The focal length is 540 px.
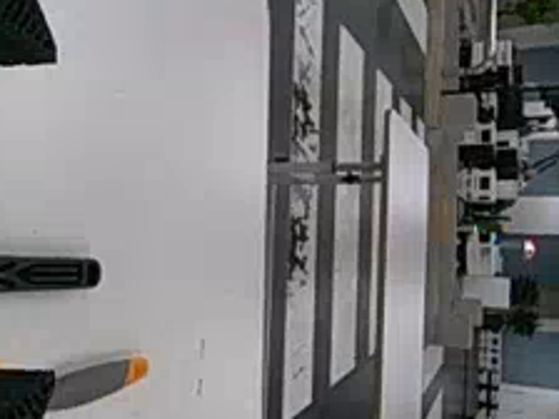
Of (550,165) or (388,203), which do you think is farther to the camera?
(550,165)

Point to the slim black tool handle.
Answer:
[26,275]

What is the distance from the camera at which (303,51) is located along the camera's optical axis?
276.9cm

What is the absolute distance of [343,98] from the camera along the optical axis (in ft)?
11.207

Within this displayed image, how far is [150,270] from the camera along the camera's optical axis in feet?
1.436

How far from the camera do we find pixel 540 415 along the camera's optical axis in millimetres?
12073

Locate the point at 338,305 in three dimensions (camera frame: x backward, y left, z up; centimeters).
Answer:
(-340.7, -36.3, -60.3)

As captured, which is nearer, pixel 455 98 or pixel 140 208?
pixel 140 208

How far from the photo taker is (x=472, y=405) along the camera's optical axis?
449.51 inches

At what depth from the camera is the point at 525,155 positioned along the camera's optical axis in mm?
9734

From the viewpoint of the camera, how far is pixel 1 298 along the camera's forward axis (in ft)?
1.005

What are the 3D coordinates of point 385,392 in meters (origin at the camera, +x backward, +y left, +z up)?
(-1.271, -0.247, -0.430)

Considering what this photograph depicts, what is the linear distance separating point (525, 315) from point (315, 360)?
10871mm

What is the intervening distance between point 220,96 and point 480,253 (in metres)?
8.627

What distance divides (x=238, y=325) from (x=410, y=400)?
117.0 cm

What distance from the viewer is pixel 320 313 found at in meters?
3.104

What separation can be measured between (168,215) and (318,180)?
137.8 centimetres

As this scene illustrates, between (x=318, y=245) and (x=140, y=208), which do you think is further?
(x=318, y=245)
